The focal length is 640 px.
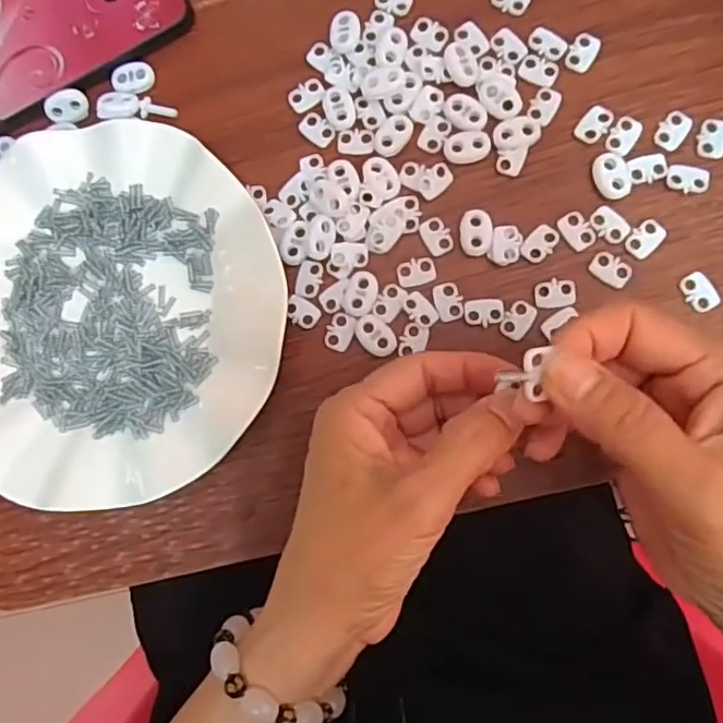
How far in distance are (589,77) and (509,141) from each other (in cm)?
5.2

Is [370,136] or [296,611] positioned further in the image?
[370,136]

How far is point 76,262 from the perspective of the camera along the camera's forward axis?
12.82 inches

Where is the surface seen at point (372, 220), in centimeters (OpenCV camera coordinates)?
(0.5, -7.1, 32.1)

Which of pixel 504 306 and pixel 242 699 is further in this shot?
pixel 504 306

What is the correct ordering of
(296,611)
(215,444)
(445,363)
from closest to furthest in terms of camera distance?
(296,611), (445,363), (215,444)

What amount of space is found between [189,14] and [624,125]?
0.231 metres

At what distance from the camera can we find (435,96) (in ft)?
1.057

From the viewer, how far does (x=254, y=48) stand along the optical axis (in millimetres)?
333

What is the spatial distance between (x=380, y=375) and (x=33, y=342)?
7.39 inches

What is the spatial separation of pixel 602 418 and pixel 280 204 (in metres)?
0.191

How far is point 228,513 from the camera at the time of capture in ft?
1.048

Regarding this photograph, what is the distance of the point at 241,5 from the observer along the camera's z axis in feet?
1.101

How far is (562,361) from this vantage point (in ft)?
0.718

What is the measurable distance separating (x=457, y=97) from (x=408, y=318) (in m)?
0.114

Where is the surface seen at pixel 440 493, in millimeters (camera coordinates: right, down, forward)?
(27, 46, 227)

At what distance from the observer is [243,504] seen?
0.320m

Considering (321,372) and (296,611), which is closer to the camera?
(296,611)

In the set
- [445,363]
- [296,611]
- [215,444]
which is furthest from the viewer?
[215,444]

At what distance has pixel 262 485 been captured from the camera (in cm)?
32.0

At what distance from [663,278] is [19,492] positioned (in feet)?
1.072

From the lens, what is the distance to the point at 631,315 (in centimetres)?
23.2

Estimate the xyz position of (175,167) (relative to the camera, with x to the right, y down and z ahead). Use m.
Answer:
(-0.093, -0.096, 0.311)
